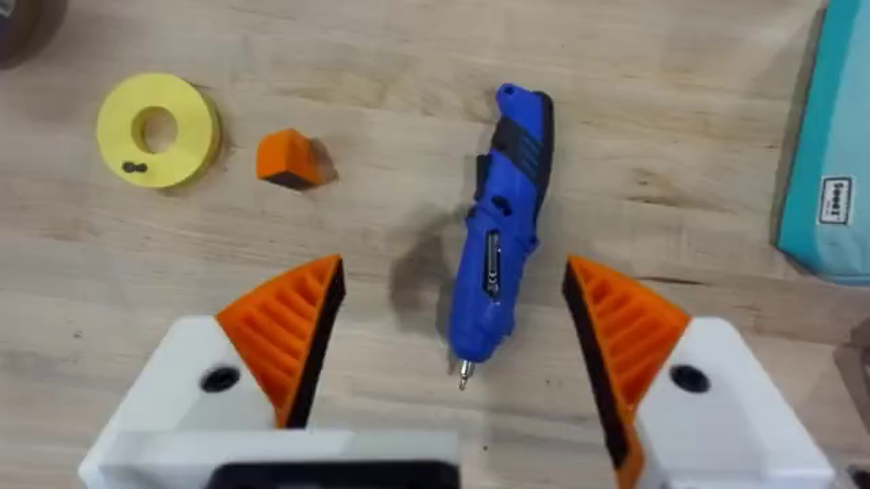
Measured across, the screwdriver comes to 5.4 centimetres.
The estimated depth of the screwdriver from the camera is 35.5 centimetres.
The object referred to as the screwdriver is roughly 20.1 centimetres long.
